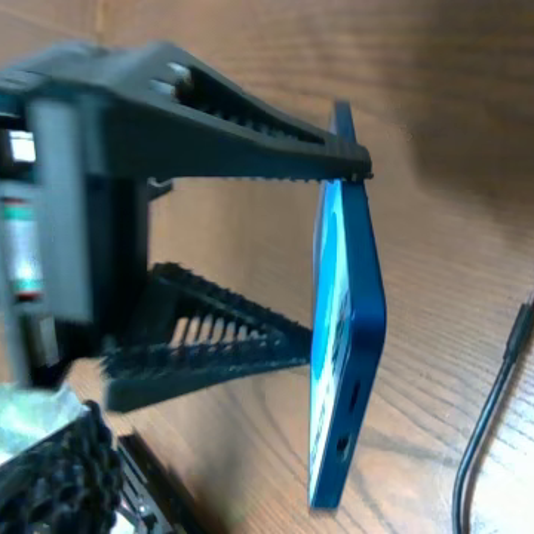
### Is the robot's tool lined up with the phone, allowing 2 in of error? Format: JSON
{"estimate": true}

### What's the approach distance from the fingertips to the phone? Give it in inches. Format: JSON
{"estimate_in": 0.8}

